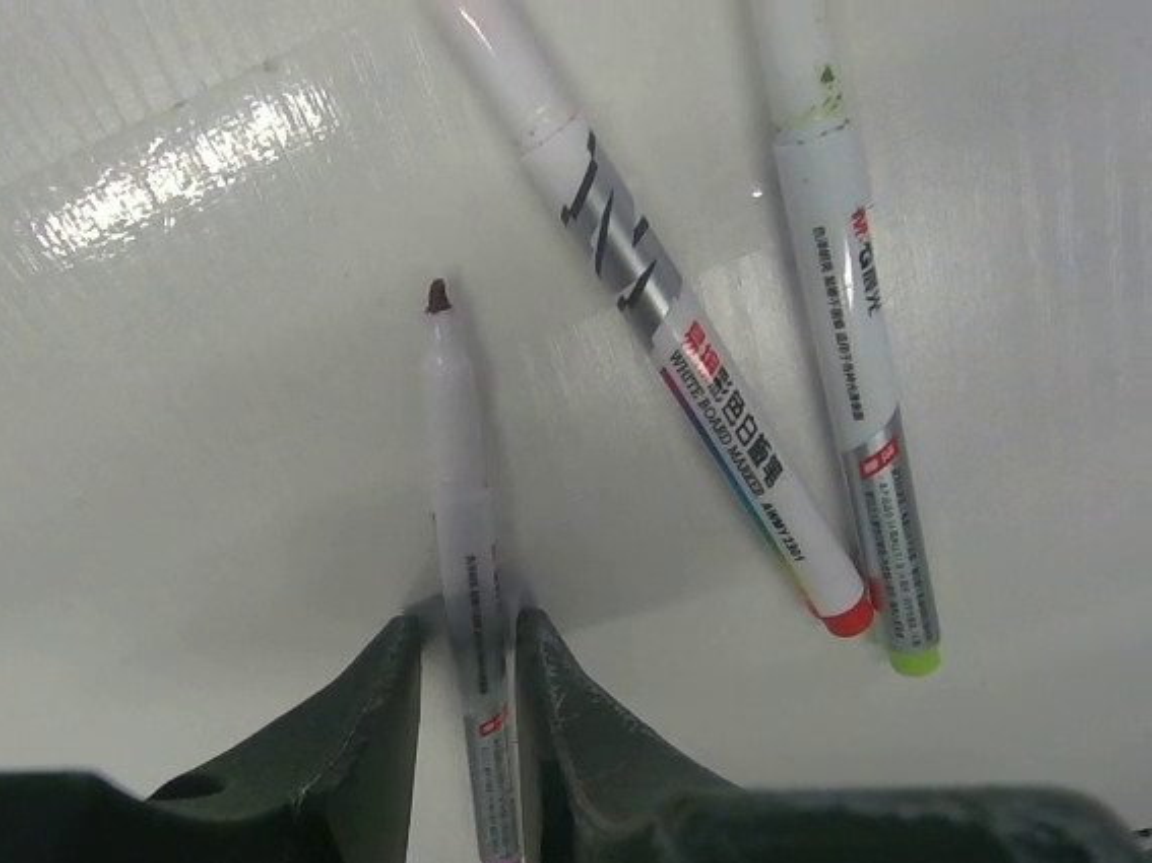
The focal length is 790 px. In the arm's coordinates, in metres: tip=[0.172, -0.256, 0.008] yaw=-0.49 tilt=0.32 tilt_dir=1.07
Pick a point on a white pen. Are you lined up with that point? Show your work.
White pen: at (819, 147)
Spot straight below the gripper: (468, 627)
Gap right in the picture ≈ 0.047 m
Gap up in the picture ≈ 0.085 m
Picture right, in the arm's axes = (cos(yaw), sin(yaw)) = (cos(-0.49), sin(-0.49)) = (0.882, -0.471)
Picture up, in the arm's axes = (-sin(yaw), cos(yaw)) = (0.471, 0.882)
Move = gap right · picture right + gap up · picture up = 0.047 · (0.882, -0.471) + 0.085 · (0.471, 0.882) = (0.081, 0.053) m
New position = tip + move = (0.172, -0.256) + (0.081, 0.053) = (0.253, -0.203) m
Distance to move = √(0.081² + 0.053²) = 0.097 m
Lined up (within 0.02 m)? 0.097 ≥ 0.02, so no
